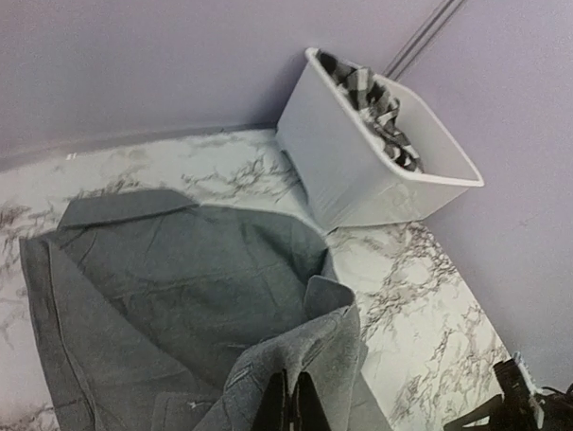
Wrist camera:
[request] So how far away from us is the bin at <359, 176> in this picture, in centimeters? No need to be exact. Digits only.
[reply] 40
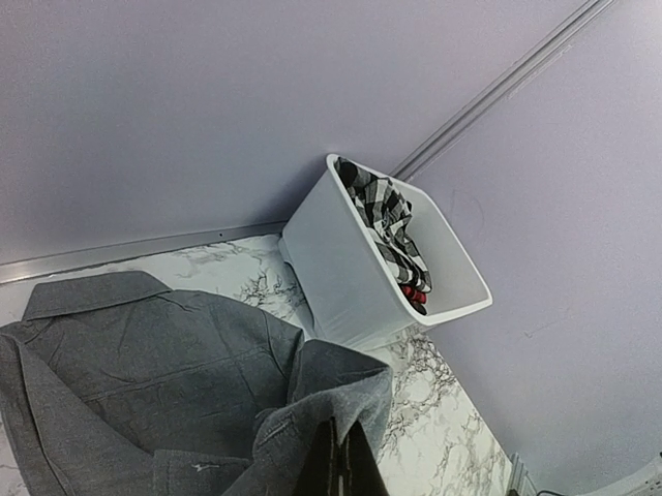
[request] So how far away from us is the point at <413, 458> in this picture, in centimeters? No need to be exact. Digits only.
[reply] 47
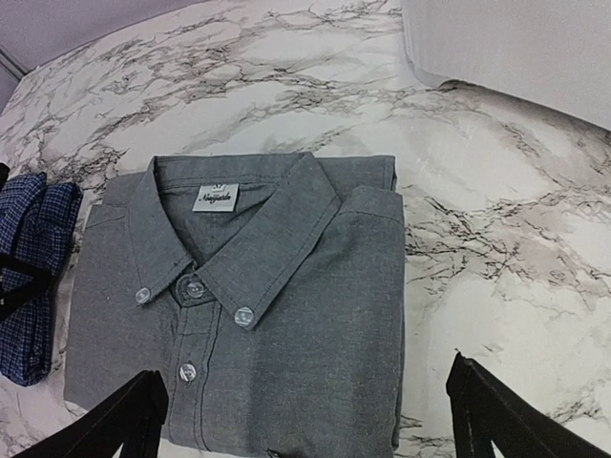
[request] So how far away from us is the grey shirt at <258, 315> in this picture, in centimeters? No need to be exact. Digits only.
[reply] 19
